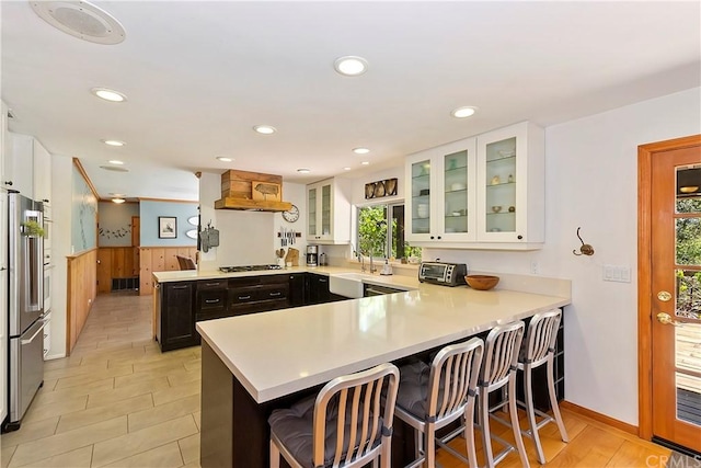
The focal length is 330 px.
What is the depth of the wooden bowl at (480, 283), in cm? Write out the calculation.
Opposite edges: (465, 279), (499, 280)
Physical size ≈ 31.3 cm
Size in the image = √((499 - 465)² + (280 - 279)²) = 34 px
Distance from the camera = focal length × physical size / size in the image = 330 × 31.3 / 34 = 303.8 cm
